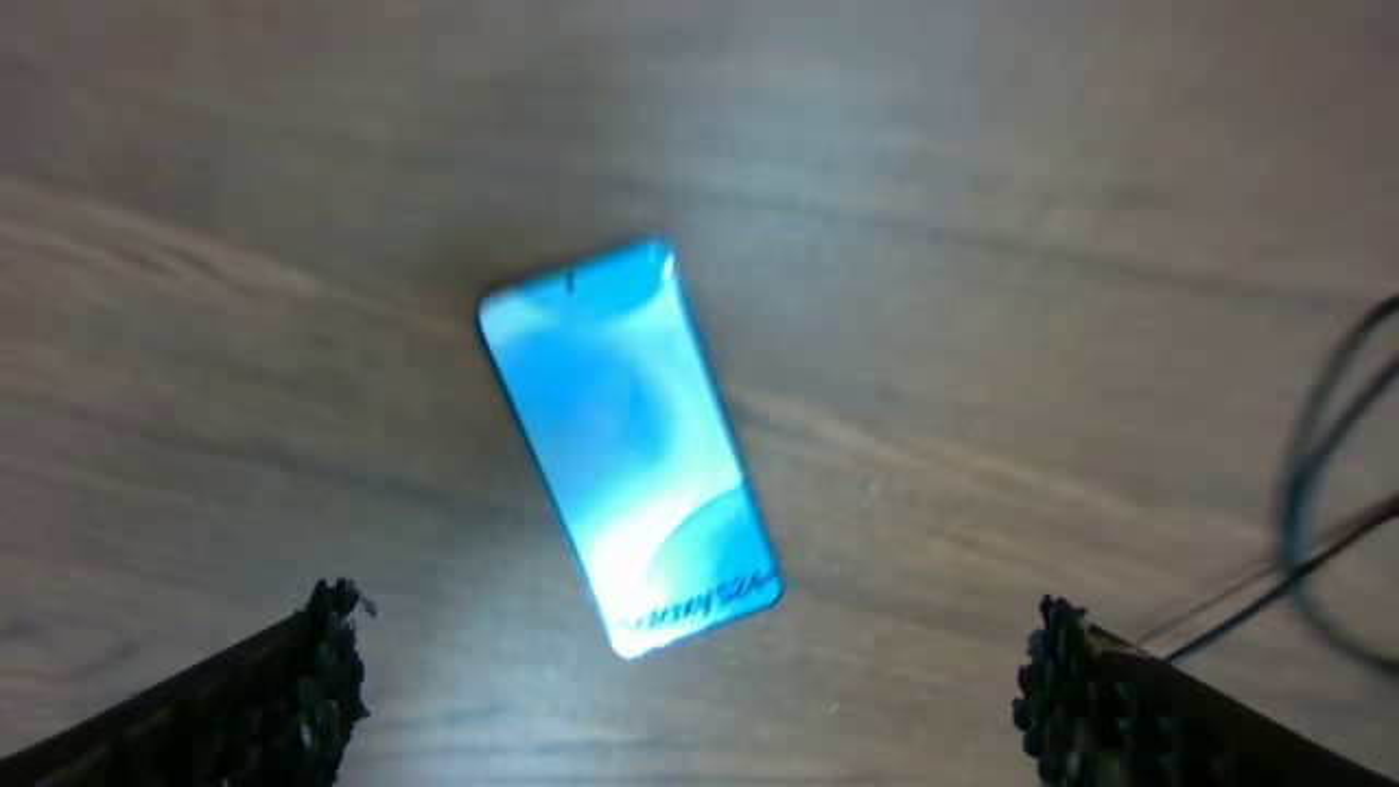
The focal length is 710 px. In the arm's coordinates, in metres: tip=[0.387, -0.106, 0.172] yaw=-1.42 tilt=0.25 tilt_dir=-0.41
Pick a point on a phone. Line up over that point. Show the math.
Phone: pixel (591, 335)
Spot straight below the gripper: (634, 374)
Offset right in the image ~ -0.016 m
Offset up in the image ~ 0.015 m
Image right, in the arm's axes = (cos(yaw), sin(yaw)) = (cos(-1.42), sin(-1.42)) = (0.150, -0.989)
Image up, in the arm's axes = (-sin(yaw), cos(yaw)) = (0.989, 0.150)
Move = offset right * image right + offset up * image up = -0.016 * (0.150, -0.989) + 0.015 * (0.989, 0.150) = (0.012, 0.018) m
New position = tip + move = (0.387, -0.106) + (0.012, 0.018) = (0.399, -0.088) m
Distance to move = sqrt(0.012**2 + 0.018**2) = 0.022 m
Lined up before the move (within 0.02 m)? 0.022 >= 0.02, so no
